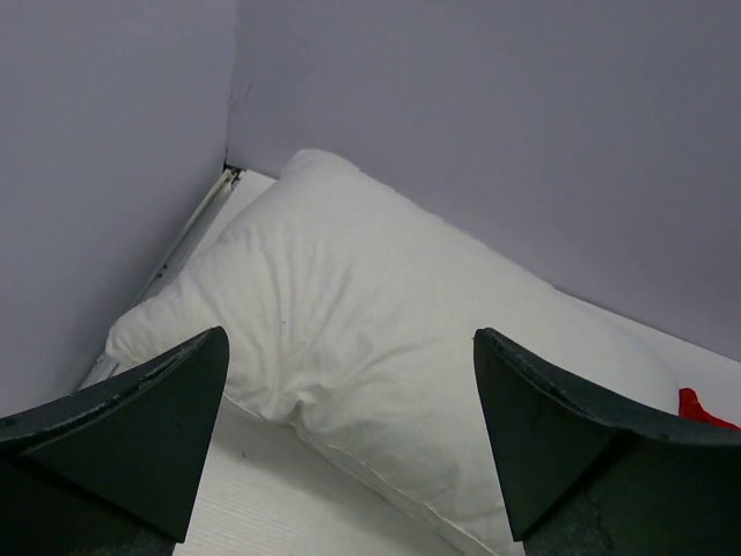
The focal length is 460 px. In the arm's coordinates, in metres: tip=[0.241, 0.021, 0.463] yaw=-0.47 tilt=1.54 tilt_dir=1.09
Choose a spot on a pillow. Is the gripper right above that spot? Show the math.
Pillow: at (382, 314)
Going straight down, the gripper lands at: (242, 538)
Error right in the image ≈ 0.090 m
Error up in the image ≈ 0.174 m
Image right, in the arm's axes = (cos(yaw), sin(yaw)) = (cos(-0.47), sin(-0.47)) = (0.892, -0.453)
Image up, in the arm's axes = (-sin(yaw), cos(yaw)) = (0.453, 0.892)
Move = error right × image right + error up × image up = 0.090 × (0.892, -0.453) + 0.174 × (0.453, 0.892) = (0.159, 0.114) m
Target = tip + move = (0.241, 0.021) + (0.159, 0.114) = (0.400, 0.135) m
Length of the move = √(0.159² + 0.114²) = 0.196 m
Lined up (within 0.02 m)? 0.196 ≥ 0.02, so no
